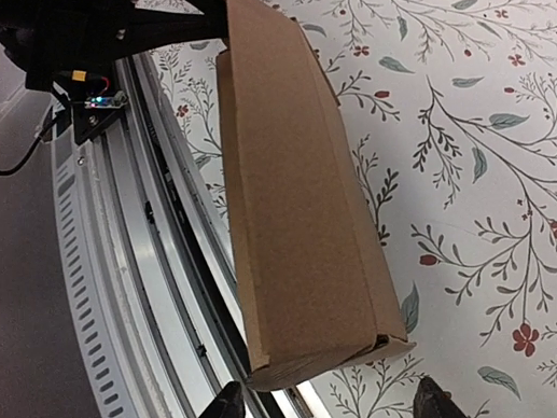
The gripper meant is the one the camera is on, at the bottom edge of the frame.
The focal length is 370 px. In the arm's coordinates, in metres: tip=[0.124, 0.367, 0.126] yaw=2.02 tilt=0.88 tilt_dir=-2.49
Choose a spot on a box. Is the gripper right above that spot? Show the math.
Box: at (316, 290)
Where the gripper would land: (375, 378)
Error right in the picture ≈ -0.008 m
Error up in the picture ≈ 0.036 m
Picture right, in the arm's axes = (cos(yaw), sin(yaw)) = (cos(2.02), sin(2.02)) = (-0.434, 0.901)
Picture up, in the arm's axes = (-sin(yaw), cos(yaw)) = (-0.901, -0.434)
Move = error right × picture right + error up × picture up = -0.008 × (-0.434, 0.901) + 0.036 × (-0.901, -0.434) = (-0.029, -0.023) m
Target = tip + move = (0.124, 0.367) + (-0.029, -0.023) = (0.095, 0.344) m
Distance to move = √((-0.029)² + (-0.023)²) = 0.037 m
Lined up (within 0.02 m)? 0.037 ≥ 0.02, so no
